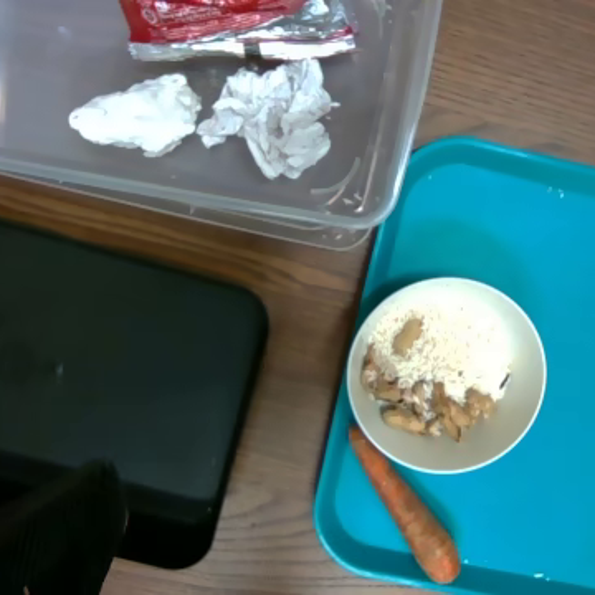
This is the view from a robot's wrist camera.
> How far away along the pointing direction is the red-and-silver foil wrapper at [271, 30] from the gripper fingertips, in cm? Digits only.
26.7
> Check whether the carrot at [432, 546] lies right of the TCP.
Yes
> In the image from the wrist camera, what shift lines the gripper up on the red-and-silver foil wrapper at [271, 30], in cm? Digits only. Use signs: + is right and up.
(-5.5, +7.5)
> 9 cm forward along the gripper axis — would that still leave it short of the carrot at [432, 546]?
Yes
> To aim the TCP right at the carrot at [432, 546], is that up or down in the image?
down
